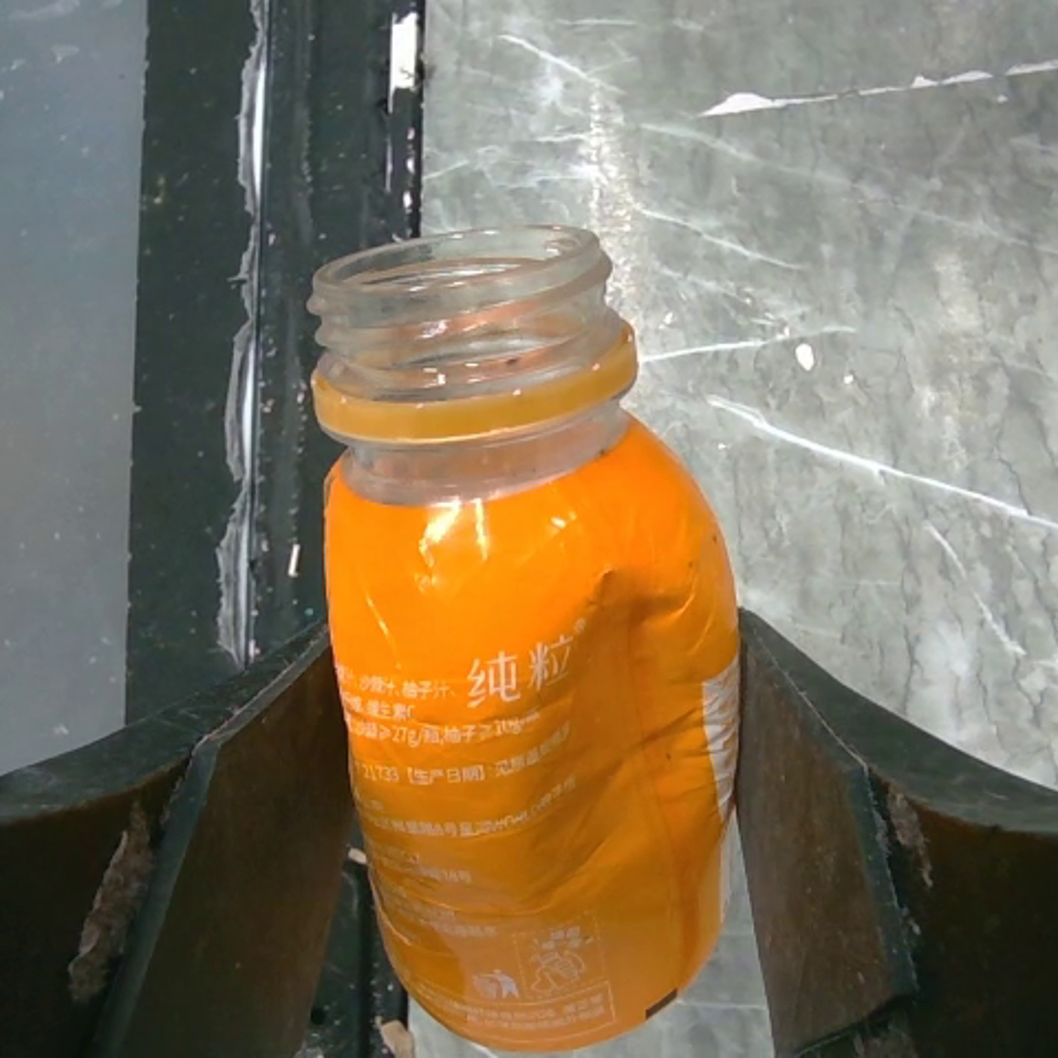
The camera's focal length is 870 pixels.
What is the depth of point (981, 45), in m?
0.264
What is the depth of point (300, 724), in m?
0.111
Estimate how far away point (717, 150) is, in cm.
28.4
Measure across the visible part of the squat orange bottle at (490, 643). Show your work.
Actual size ≈ 5.2 cm
Edge pixels: (334, 663), (736, 612)
Apparent size = √((736 - 334)² + (663 - 612)²) = 405 px
